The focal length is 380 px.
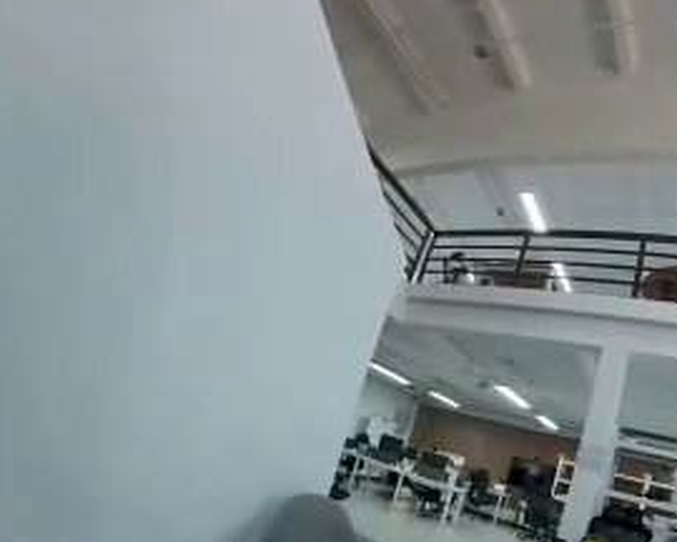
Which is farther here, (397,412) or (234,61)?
(397,412)

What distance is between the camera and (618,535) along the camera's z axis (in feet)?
5.258

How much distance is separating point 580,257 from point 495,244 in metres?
1.179

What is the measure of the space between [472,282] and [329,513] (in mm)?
3720

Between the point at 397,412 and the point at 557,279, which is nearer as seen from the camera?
the point at 557,279

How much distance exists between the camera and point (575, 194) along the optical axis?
5393mm

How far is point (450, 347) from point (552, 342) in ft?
7.612

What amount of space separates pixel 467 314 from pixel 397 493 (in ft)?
13.275

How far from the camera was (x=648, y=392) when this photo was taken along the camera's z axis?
3.001m

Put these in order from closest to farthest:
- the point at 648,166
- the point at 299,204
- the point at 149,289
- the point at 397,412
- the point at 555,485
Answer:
the point at 149,289
the point at 299,204
the point at 648,166
the point at 555,485
the point at 397,412

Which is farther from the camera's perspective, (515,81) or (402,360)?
(402,360)

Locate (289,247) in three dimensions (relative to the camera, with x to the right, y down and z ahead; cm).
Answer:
(-19.7, -9.6, 164.9)

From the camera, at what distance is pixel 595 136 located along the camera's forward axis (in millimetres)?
4024

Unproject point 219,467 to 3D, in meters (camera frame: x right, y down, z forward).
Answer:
(-0.491, 0.699, 1.368)

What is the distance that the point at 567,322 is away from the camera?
2.883 meters

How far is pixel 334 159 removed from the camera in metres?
1.810

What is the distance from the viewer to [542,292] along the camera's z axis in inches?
123.34

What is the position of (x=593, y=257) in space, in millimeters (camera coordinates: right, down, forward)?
(2789, -299, 3677)

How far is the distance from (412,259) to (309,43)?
3.613 metres

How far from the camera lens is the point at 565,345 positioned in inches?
113.90

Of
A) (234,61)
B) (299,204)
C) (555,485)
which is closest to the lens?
(234,61)

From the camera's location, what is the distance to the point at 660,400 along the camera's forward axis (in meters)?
2.986

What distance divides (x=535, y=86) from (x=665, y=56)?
6.268ft
